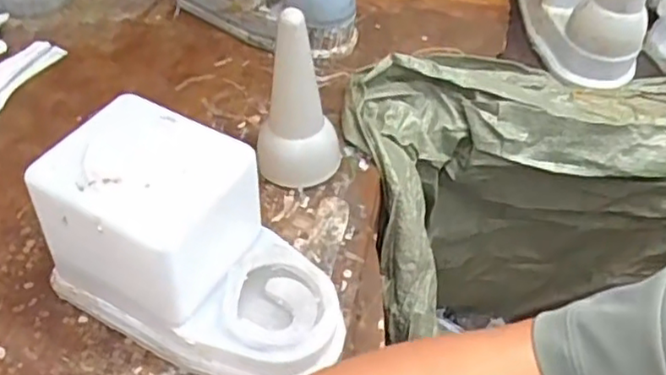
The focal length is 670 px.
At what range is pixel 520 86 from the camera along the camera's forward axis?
0.64m

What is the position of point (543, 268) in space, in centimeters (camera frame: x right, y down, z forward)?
(24.8, 9.5, 79.9)

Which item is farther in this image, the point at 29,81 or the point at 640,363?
the point at 29,81

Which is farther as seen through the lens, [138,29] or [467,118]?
[138,29]

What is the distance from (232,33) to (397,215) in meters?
0.28

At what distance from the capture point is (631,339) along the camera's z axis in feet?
0.95

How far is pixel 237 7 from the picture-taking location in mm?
673

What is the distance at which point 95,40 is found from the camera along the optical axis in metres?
0.69

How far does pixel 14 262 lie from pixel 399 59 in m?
0.37

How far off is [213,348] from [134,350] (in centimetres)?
6.7

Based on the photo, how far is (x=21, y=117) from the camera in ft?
1.96

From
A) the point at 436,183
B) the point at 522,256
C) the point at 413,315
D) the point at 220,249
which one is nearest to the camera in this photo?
the point at 220,249

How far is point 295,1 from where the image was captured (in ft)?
2.10

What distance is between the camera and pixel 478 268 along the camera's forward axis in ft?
2.69

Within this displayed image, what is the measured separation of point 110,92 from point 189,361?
0.976 feet

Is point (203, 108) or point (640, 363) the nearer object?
point (640, 363)

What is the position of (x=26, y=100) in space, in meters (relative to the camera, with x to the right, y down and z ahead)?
(-0.288, -0.082, 0.611)

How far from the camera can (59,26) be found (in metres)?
0.70

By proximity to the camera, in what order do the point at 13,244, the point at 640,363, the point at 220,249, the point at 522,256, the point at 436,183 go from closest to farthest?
the point at 640,363 < the point at 220,249 < the point at 13,244 < the point at 436,183 < the point at 522,256

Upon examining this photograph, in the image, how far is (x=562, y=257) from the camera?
768mm

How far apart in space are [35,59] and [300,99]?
303 mm

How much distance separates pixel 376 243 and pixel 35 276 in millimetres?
282

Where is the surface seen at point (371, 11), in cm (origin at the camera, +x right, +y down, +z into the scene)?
(4.1, -19.1, 73.0)
